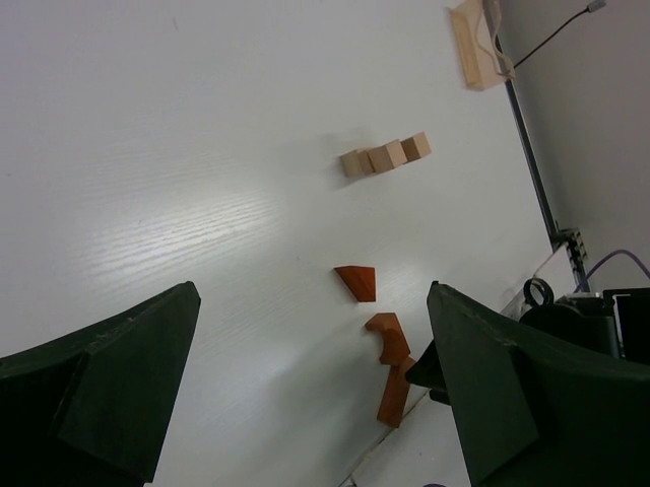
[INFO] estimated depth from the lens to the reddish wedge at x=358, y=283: 0.48 m
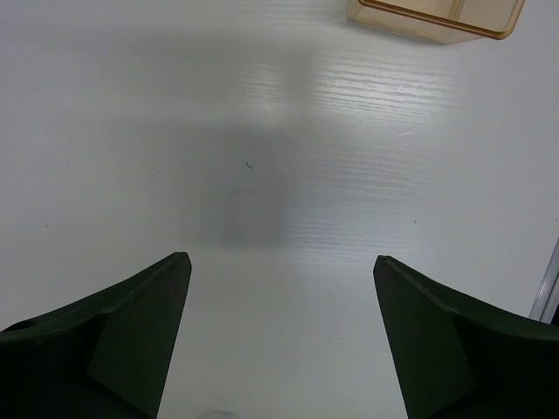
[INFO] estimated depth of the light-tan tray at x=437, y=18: 0.17 m
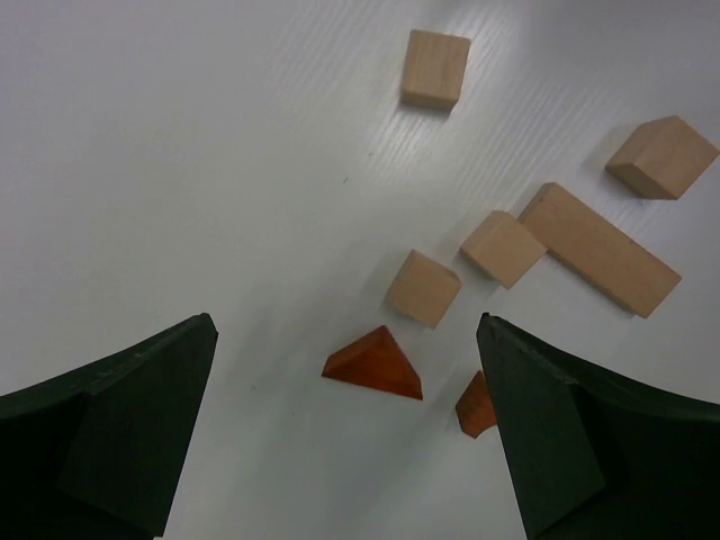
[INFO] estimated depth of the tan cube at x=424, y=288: 0.23 m
